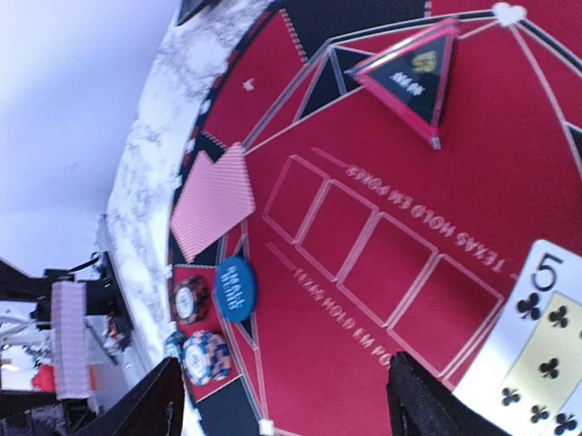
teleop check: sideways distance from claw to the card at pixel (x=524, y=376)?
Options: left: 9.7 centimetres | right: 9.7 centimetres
right: 9.7 centimetres
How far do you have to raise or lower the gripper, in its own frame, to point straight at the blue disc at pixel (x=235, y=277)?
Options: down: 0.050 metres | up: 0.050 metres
down: 0.050 metres
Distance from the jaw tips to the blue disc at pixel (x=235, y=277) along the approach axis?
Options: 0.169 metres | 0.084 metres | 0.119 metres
0.119 metres
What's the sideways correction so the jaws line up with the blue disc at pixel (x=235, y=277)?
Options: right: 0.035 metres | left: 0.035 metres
left: 0.035 metres
